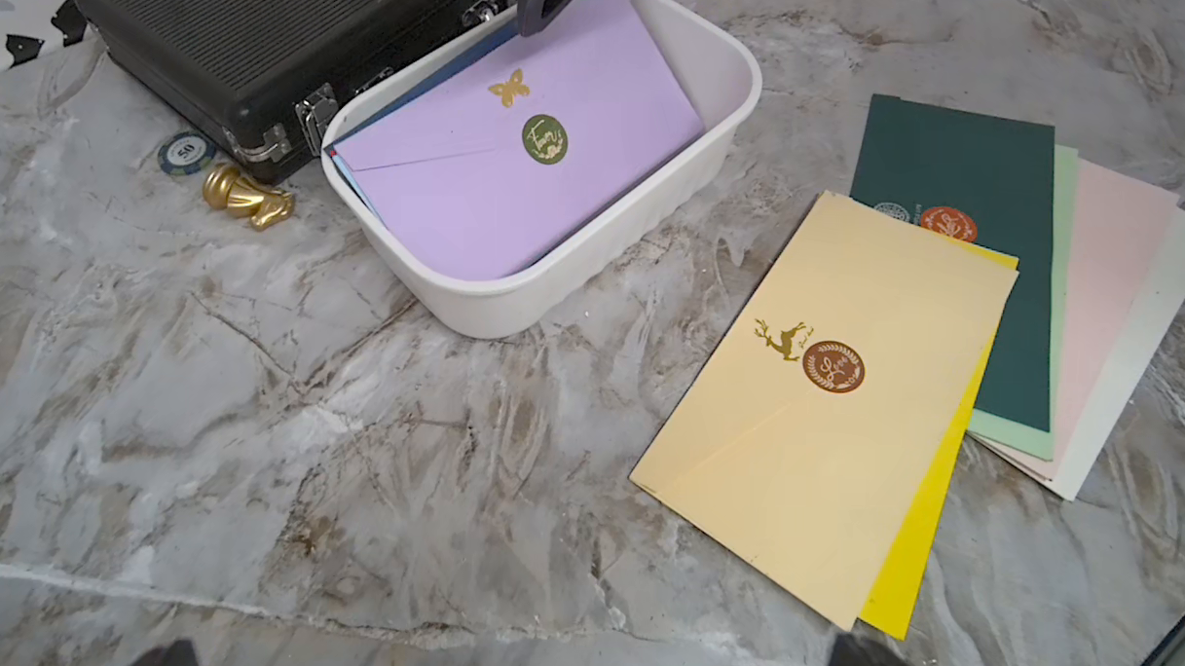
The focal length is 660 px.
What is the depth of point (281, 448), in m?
0.333
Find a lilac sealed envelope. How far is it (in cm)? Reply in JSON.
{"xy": [483, 182], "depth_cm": 36.1}
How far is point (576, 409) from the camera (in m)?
0.341
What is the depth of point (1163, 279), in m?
0.371
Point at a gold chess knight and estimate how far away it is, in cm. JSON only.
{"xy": [248, 198], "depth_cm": 40.6}
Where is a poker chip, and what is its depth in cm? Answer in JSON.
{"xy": [185, 149], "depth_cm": 44.4}
